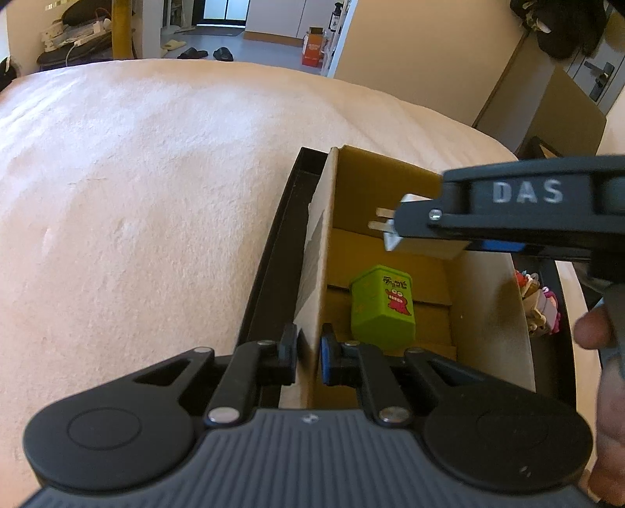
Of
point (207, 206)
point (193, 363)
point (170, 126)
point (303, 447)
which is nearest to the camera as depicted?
point (303, 447)

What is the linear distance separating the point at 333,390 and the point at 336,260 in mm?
118

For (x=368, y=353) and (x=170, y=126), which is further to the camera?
(x=170, y=126)

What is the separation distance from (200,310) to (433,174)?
23.0 cm

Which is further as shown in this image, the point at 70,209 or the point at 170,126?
the point at 170,126

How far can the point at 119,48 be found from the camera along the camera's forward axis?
654 mm

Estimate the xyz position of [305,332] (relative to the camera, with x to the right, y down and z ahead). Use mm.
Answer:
(-2, 38, 148)

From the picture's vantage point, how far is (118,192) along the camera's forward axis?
27.7cm

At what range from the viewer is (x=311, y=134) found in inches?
16.61

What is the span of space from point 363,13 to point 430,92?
62.4 centimetres

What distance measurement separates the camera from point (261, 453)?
4.7cm

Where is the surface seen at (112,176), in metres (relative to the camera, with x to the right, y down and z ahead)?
(-0.244, -0.104, 0.290)

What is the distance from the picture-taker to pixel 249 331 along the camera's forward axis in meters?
0.23

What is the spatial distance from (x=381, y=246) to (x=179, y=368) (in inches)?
9.47

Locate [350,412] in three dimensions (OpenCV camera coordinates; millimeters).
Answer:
(10, 35, 60)

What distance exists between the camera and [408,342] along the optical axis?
8.03 inches

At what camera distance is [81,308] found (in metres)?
0.20

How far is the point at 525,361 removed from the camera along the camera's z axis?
5.84 inches

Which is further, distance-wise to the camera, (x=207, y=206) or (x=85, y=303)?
(x=207, y=206)

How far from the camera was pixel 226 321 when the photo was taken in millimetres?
227

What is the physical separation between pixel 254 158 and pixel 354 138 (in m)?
0.19

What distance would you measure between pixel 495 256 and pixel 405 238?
0.14 meters

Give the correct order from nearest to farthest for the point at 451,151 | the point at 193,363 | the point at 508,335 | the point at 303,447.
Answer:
the point at 303,447 < the point at 193,363 < the point at 508,335 < the point at 451,151
